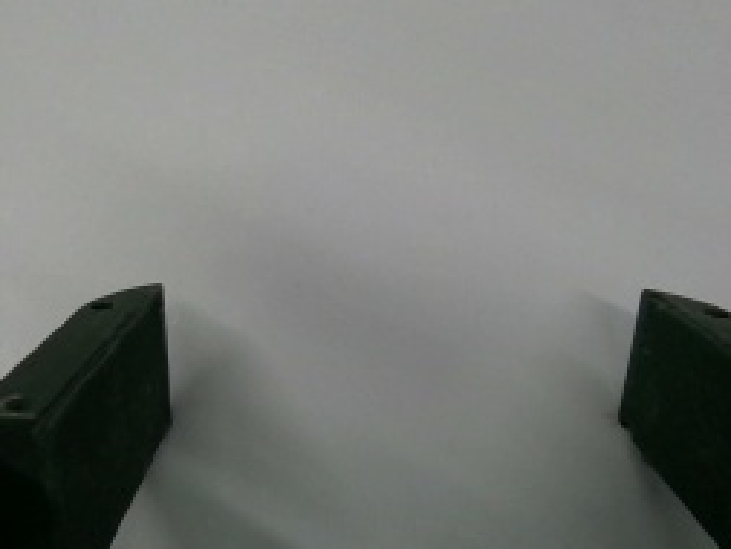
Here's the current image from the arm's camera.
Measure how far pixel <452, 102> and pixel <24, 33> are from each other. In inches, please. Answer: about 4.0 inches
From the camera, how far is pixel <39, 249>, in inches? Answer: about 4.6 inches
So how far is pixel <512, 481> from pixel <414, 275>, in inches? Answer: about 1.6 inches
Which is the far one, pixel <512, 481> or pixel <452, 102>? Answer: pixel <452, 102>
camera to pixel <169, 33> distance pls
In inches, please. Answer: about 5.8 inches
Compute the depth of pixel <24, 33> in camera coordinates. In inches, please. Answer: about 5.7 inches
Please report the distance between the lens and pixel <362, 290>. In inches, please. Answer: about 4.6 inches
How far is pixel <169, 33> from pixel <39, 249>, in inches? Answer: about 2.5 inches
